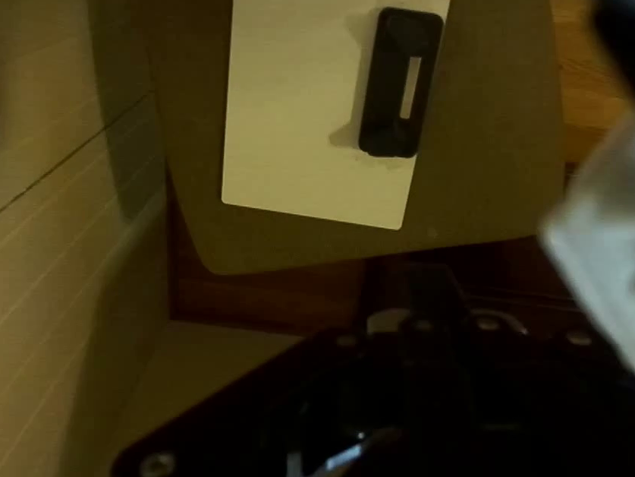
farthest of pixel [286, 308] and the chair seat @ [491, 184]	Pixel [286, 308].
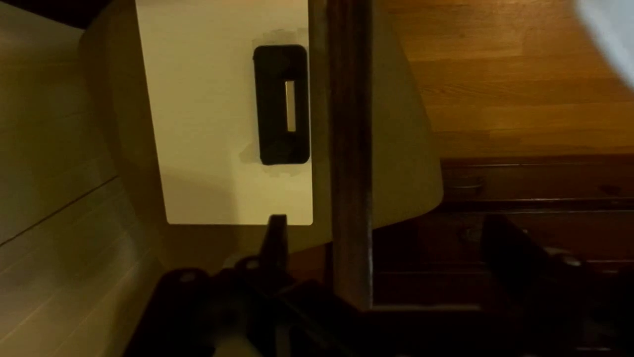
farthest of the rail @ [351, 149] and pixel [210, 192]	Pixel [210, 192].
